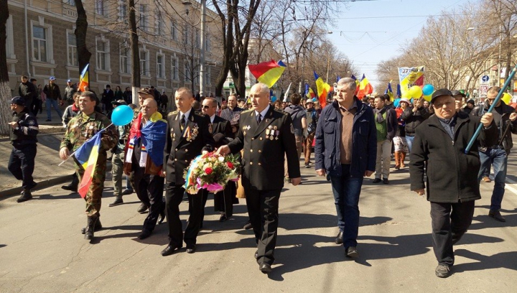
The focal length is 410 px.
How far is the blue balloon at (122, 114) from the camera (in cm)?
534.0
